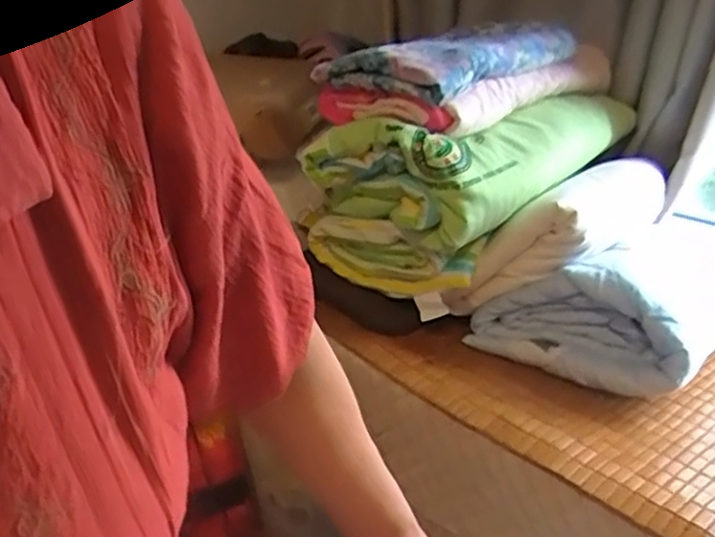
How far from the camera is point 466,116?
1.00m

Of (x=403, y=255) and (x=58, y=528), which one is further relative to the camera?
(x=403, y=255)

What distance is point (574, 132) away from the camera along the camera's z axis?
117.2cm

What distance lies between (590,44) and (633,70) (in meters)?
0.11

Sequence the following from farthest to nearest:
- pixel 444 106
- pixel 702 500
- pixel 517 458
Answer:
pixel 444 106
pixel 517 458
pixel 702 500

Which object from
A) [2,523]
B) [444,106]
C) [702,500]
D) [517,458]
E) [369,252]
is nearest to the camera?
[2,523]

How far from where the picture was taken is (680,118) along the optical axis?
120.9cm

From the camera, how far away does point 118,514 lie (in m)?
0.28

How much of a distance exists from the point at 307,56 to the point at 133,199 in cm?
141.9

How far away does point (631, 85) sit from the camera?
4.291 ft

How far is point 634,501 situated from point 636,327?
253 millimetres

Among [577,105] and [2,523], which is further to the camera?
[577,105]

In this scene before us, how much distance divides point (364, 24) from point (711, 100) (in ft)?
2.90

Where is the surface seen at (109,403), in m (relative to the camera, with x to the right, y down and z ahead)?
(-0.097, 0.053, 0.273)

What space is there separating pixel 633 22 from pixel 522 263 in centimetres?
61.8

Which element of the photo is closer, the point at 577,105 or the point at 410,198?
the point at 410,198

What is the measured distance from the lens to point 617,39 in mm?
1365

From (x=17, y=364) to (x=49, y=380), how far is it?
0.054 feet

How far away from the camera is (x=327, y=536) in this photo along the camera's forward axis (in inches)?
48.73

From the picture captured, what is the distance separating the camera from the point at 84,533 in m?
0.27

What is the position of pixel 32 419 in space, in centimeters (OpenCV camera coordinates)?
(-11.3, 5.2, 24.3)

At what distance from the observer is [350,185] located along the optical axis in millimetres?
1097

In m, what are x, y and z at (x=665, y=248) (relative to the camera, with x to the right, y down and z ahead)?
(0.576, -0.037, 1.310)
